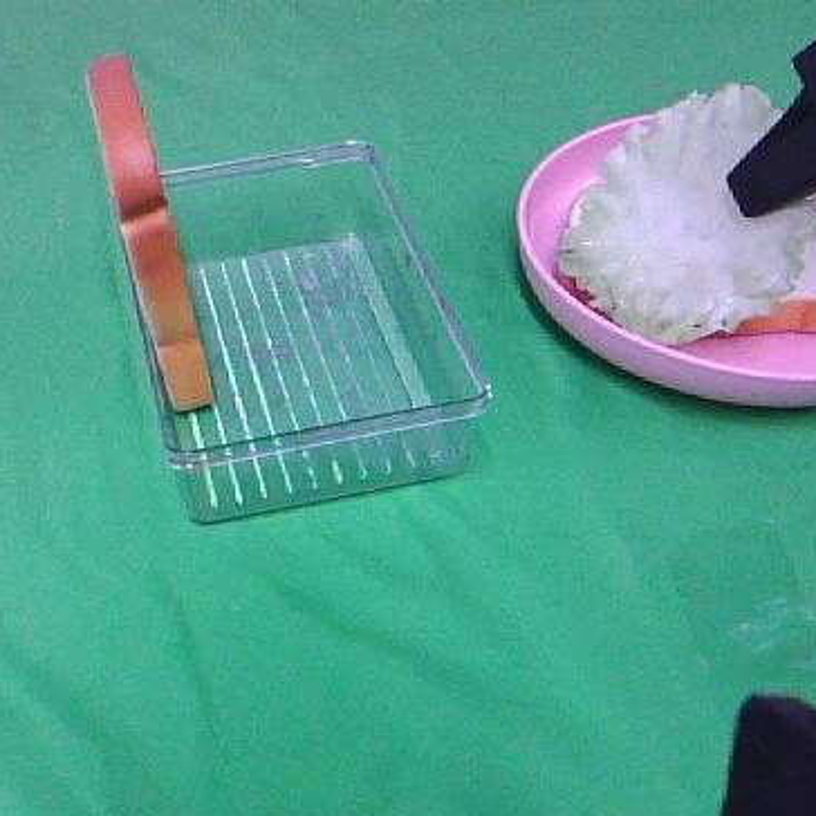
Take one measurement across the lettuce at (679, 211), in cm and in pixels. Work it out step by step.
True size ≈ 10.9 cm
Edges: (635, 123), (736, 325)
Size in the image = sqrt((736 - 635)^2 + (325 - 123)^2) = 226 px
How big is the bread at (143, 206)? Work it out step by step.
True size ≈ 14.9 cm
Edges: (106, 56), (194, 409)
Size in the image = sqrt((194 - 106)^2 + (409 - 56)^2) = 364 px
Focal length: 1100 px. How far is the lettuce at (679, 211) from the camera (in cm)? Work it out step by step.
Depth = focal length * true size / size in the image = 1100 * 10.9 / 226 = 53.1 cm
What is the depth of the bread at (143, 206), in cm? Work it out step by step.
Depth = focal length * true size / size in the image = 1100 * 14.9 / 364 = 45.0 cm
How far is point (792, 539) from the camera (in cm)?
44.7
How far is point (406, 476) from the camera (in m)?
0.466
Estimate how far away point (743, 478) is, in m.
0.469
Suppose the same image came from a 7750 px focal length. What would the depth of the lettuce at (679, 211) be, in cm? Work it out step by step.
Depth = focal length * true size / size in the image = 7750 * 10.9 / 226 = 373.8 cm
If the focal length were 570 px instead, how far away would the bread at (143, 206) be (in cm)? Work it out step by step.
Depth = focal length * true size / size in the image = 570 * 14.9 / 364 = 23.3 cm
